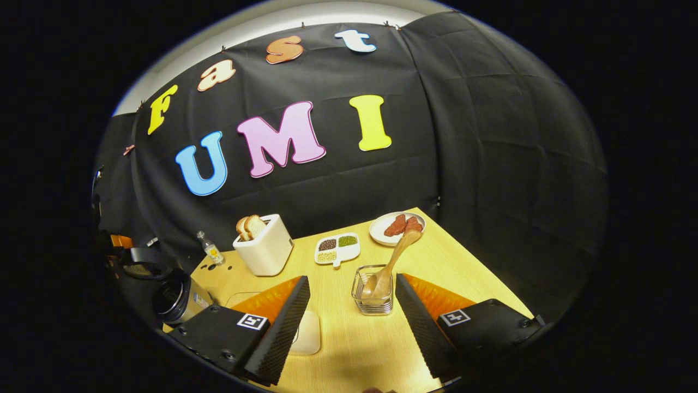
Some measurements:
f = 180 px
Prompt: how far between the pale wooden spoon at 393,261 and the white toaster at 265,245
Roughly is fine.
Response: 15 in

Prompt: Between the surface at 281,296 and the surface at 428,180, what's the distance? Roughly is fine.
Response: 39 in

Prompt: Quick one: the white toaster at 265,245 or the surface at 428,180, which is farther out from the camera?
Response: the surface at 428,180

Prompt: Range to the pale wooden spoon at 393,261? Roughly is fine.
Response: 12 in

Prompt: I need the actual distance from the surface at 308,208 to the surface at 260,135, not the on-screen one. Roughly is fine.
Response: 17 in

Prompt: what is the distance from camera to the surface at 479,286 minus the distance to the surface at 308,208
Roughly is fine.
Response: -21 in

